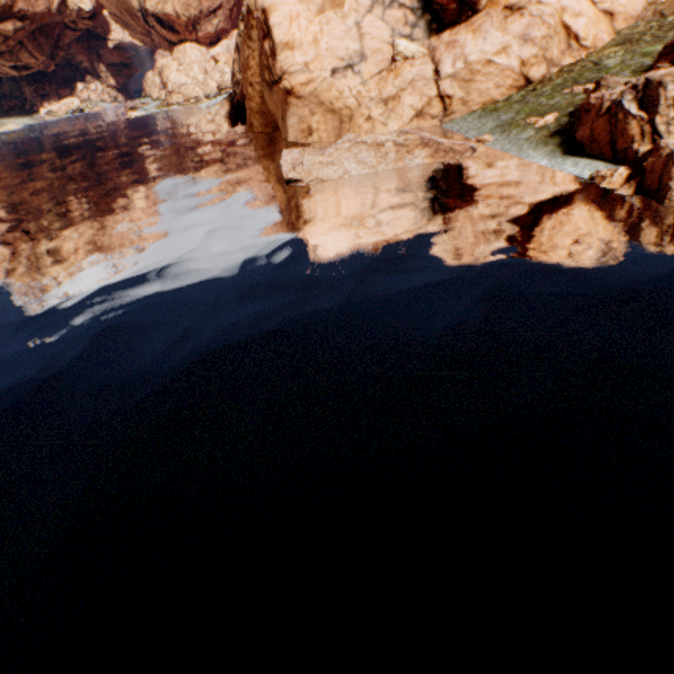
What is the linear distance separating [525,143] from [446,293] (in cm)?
1976

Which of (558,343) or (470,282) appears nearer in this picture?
(558,343)

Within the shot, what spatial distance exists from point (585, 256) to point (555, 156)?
13.3m

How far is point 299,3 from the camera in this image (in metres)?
44.0

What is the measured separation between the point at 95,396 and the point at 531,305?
526 inches

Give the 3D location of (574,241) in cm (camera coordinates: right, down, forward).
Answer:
(907, -379, 1943)

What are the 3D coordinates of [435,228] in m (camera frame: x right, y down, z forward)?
(4.39, -4.93, 22.17)

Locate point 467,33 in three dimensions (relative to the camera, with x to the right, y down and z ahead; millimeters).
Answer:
(11823, -27526, 43105)

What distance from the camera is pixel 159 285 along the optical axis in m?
20.6

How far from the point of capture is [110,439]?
12.9 metres

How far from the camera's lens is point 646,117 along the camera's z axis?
23729mm

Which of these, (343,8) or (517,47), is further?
(343,8)

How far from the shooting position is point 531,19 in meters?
40.7

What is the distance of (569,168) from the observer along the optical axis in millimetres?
26845

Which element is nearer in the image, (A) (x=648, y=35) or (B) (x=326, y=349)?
(B) (x=326, y=349)

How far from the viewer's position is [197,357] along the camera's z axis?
15.6 meters

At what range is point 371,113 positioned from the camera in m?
42.6

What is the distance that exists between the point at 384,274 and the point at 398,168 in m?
15.5

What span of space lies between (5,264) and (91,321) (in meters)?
11.1

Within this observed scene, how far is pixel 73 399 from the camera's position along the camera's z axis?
14451 mm

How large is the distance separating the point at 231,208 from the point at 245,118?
35031 mm

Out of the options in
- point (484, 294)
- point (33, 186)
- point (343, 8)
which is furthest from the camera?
point (343, 8)

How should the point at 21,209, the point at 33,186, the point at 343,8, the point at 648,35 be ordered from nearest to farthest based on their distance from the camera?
the point at 21,209
the point at 648,35
the point at 33,186
the point at 343,8
